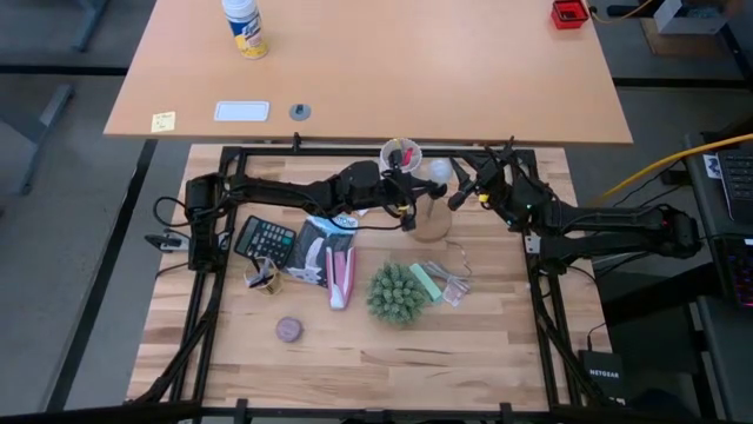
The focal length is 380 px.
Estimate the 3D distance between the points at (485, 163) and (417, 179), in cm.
15.3
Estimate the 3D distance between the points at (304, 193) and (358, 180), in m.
0.122
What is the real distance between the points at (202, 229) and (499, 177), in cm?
63.4
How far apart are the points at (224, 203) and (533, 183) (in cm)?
58.7
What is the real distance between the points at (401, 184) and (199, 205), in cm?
38.9
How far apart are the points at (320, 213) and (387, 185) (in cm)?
15.6
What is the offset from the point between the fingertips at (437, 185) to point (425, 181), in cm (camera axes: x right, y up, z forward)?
-2.9, 0.7, -1.5
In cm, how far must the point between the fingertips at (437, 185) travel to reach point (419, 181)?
4.8
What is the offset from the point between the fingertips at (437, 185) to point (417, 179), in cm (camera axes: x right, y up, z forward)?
-4.8, 1.2, -2.2
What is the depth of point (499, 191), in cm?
79.2
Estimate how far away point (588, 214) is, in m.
0.752
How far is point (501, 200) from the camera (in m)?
0.788
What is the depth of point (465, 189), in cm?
82.4
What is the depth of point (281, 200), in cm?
75.0
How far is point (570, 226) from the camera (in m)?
0.762
